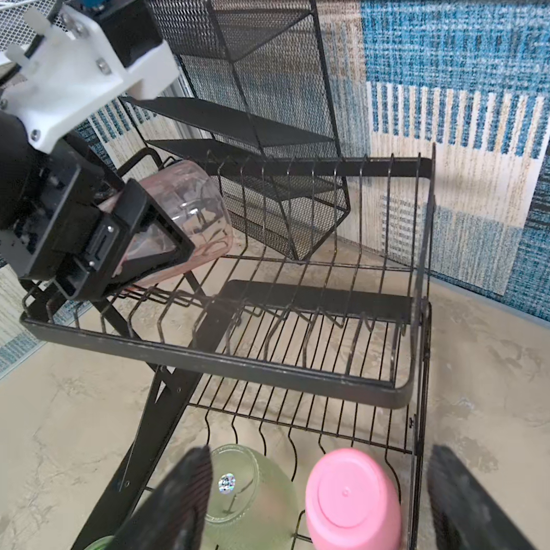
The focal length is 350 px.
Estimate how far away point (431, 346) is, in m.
0.456
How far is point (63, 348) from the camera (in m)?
0.564
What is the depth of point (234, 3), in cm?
42.4
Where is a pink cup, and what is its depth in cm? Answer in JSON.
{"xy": [354, 511], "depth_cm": 23.9}
